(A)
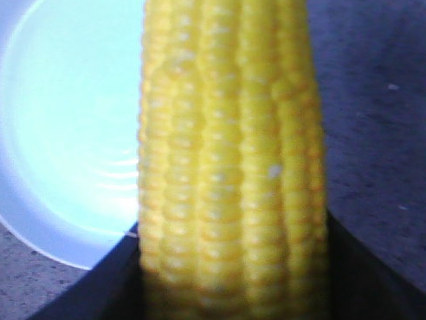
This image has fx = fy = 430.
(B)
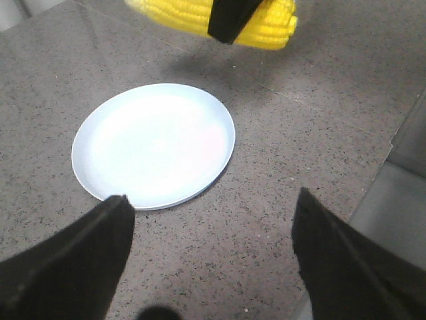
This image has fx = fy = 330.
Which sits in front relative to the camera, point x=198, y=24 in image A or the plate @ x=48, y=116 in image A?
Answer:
point x=198, y=24 in image A
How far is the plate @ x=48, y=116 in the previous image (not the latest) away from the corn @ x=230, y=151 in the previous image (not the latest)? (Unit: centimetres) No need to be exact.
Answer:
20
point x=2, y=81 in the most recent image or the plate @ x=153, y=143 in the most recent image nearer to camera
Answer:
plate @ x=153, y=143 in the most recent image
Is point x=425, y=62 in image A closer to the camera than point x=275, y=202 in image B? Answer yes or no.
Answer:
Yes
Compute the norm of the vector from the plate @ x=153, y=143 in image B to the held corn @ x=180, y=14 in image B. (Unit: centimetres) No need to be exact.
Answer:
14
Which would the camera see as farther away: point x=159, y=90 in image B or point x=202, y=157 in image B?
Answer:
point x=159, y=90 in image B
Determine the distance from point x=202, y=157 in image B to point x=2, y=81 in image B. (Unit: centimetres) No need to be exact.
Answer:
35
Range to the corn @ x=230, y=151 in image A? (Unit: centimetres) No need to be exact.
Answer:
8
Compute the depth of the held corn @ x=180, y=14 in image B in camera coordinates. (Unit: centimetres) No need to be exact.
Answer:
33
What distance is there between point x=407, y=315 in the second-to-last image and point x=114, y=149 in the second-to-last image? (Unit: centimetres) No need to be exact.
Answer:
20
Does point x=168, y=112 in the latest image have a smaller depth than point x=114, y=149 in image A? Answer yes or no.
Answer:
No
